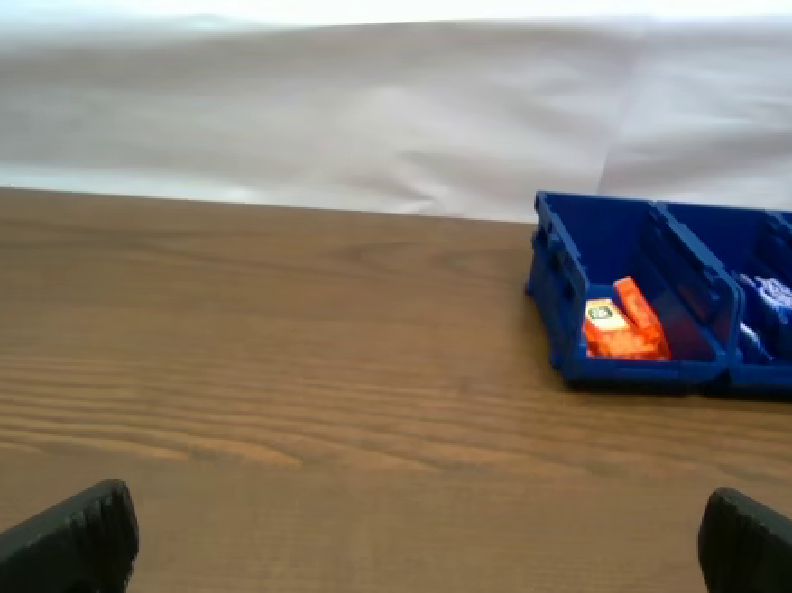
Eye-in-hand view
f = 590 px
| the blue packet near [782, 316] offset from gripper (L/R) | Right by 24.3 centimetres. |
| the blue packet near [782, 316] along-axis offset from the fingertips | 30.4 centimetres. |
